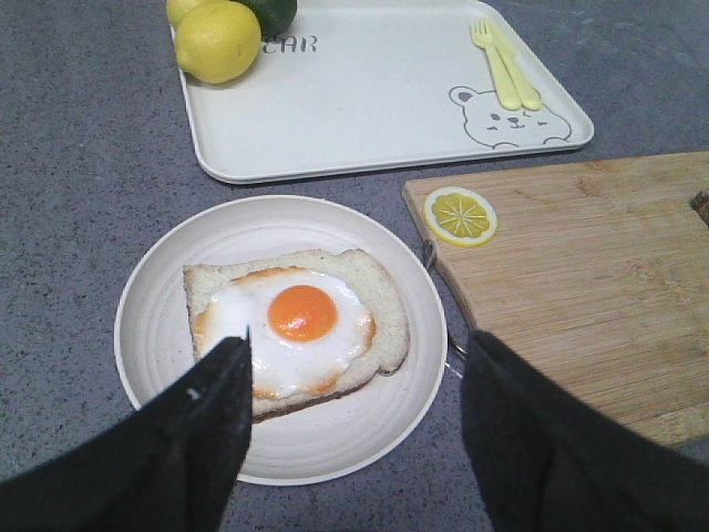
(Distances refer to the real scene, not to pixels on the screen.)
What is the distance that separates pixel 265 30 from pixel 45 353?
0.362 meters

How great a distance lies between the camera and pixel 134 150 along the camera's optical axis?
1.428 ft

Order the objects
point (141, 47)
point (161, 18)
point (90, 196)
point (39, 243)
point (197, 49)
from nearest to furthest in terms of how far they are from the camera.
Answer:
1. point (39, 243)
2. point (90, 196)
3. point (197, 49)
4. point (141, 47)
5. point (161, 18)

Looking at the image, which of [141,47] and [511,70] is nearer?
[141,47]

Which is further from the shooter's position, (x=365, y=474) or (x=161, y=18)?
(x=161, y=18)

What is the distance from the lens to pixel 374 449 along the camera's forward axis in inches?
11.75

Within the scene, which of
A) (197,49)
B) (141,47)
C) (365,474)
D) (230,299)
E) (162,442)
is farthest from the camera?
(141,47)

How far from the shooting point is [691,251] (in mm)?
445

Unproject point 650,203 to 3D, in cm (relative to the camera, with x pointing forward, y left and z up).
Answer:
(47.4, -25.5, 3.3)

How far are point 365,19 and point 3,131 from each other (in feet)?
1.251

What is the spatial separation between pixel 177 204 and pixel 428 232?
18.9 cm

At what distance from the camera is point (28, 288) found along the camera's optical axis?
34.4 cm

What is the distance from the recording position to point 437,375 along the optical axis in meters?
0.322

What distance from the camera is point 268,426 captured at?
31.3cm

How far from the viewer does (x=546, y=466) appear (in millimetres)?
81

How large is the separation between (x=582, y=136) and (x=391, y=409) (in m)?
0.352

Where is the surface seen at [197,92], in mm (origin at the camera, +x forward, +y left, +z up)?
(488, 141, 133)

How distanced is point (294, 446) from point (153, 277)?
0.136m

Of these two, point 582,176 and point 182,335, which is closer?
point 182,335

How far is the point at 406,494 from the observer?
0.304 m

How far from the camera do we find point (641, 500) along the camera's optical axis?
0.062m

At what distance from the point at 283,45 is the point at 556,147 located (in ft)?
0.953

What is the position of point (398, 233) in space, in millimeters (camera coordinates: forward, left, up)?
(426, -34, 6)
